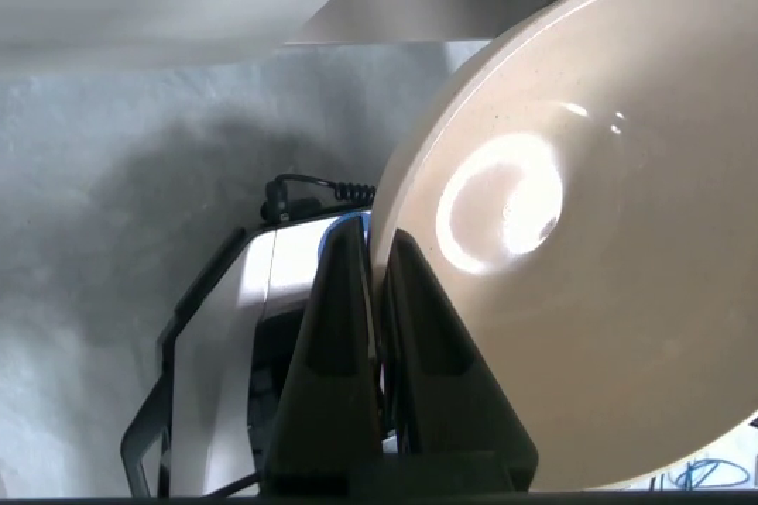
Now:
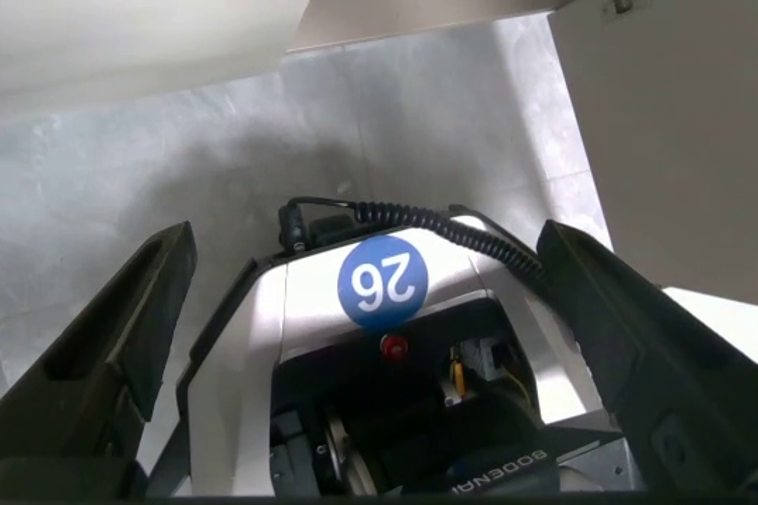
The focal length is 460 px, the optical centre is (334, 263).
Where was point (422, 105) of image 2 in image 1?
[381, 108]
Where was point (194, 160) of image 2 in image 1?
[171, 136]
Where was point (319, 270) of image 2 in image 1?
[304, 238]
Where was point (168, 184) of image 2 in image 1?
[144, 157]
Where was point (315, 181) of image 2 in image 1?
[283, 167]
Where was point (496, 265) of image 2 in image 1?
hidden
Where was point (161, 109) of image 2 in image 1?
[143, 84]
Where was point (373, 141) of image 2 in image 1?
[337, 136]
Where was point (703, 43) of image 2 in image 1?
hidden
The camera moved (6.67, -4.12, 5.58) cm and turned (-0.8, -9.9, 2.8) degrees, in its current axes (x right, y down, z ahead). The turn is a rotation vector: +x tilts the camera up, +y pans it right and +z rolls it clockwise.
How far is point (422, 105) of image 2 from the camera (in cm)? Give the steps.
Match in image 1: (381, 108)
Lens distortion: small
With the camera's turn undone = (381, 108) rotated by (0.8, 9.9, -2.8) degrees = (456, 92)
Parallax in x = 456 - 422 = 34 px
Pixels from centre = 456 - 334 = 122 px
Depth = (focal length * move right - pixels from centre * move ahead) / parallax = (460 * 6.67 - 122 * 5.58) / 34 = (3068.2 - 680.76) / 34 = 2387.44 / 34 = 70.2 cm
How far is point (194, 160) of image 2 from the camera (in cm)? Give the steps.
Match in image 1: (171, 136)
Lens distortion: small
With the camera's turn undone = (171, 136) rotated by (0.8, 9.9, -2.8) degrees = (250, 141)
Parallax in x = 250 - 194 = 56 px
Pixels from centre = 250 - 334 = -84 px
Depth = (focal length * move right - pixels from centre * move ahead) / parallax = (460 * 6.67 - (-84) * 5.58) / 56 = (3068.2 - (-468.72)) / 56 = 3536.92 / 56 = 63.2 cm
